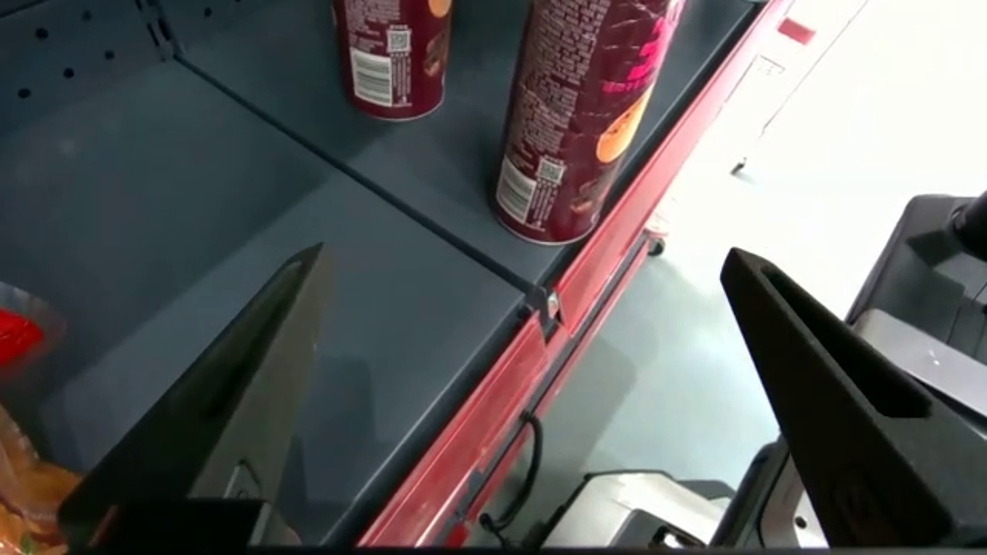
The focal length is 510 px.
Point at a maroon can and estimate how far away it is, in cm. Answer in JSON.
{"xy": [594, 48], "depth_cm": 19.3}
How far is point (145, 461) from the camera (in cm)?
7.0
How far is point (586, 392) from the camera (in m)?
1.229
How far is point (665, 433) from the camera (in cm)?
120.5
